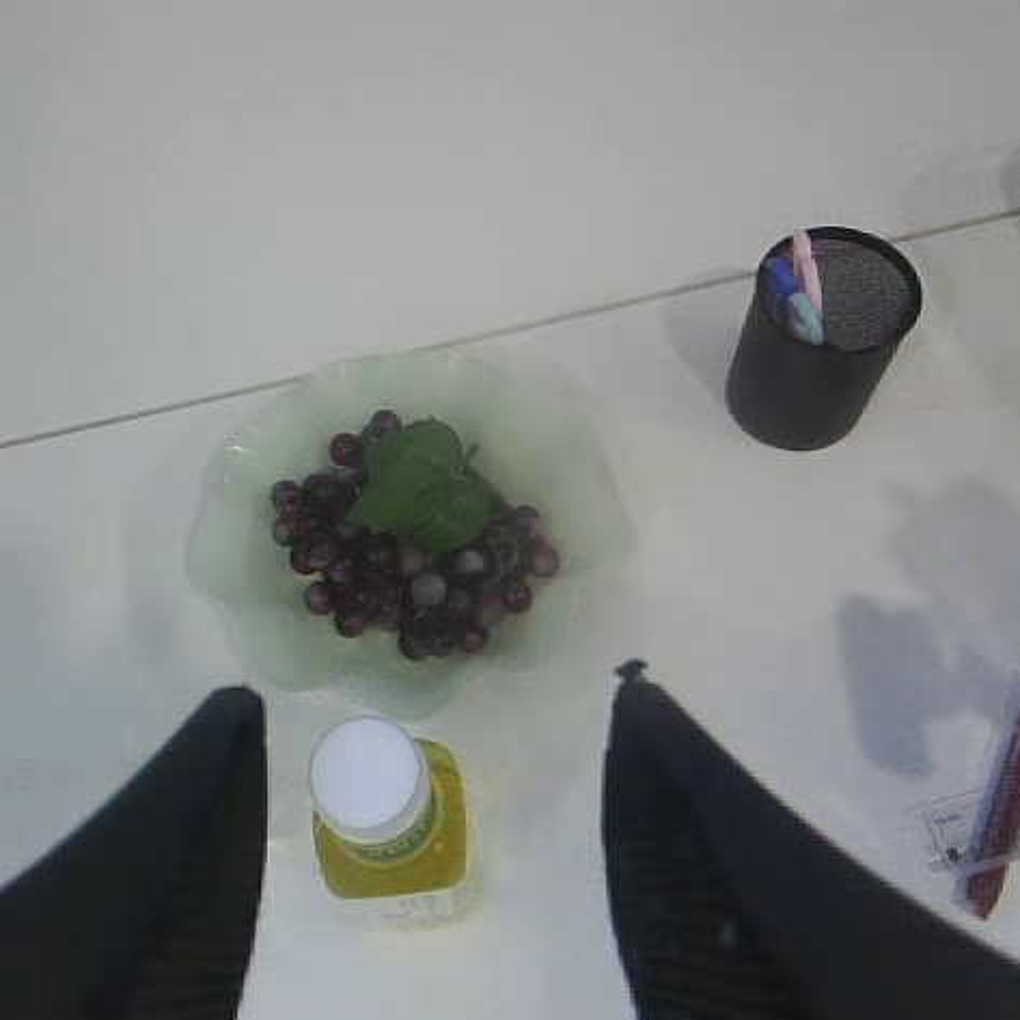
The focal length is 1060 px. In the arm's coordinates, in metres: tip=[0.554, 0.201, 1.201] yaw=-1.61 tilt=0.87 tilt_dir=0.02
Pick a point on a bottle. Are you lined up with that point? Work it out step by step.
Bottle: pixel (393, 831)
Spot straight below the gripper: (489, 994)
Gap right in the image ≈ -0.029 m
Gap up in the image ≈ 0.038 m
Image right, in the arm's axes = (cos(yaw), sin(yaw)) = (cos(-1.61), sin(-1.61)) = (-0.039, -0.999)
Image up, in the arm's axes = (-sin(yaw), cos(yaw)) = (0.999, -0.039)
Move = gap right × image right + gap up × image up = -0.029 × (-0.039, -0.999) + 0.038 × (0.999, -0.039) = (0.039, 0.027) m
Target = tip + move = (0.554, 0.201) + (0.039, 0.027) = (0.593, 0.228) m
Length of the move = √(0.039² + 0.027²) = 0.047 m
Lined up (within 0.02 m)? 0.047 ≥ 0.02, so no
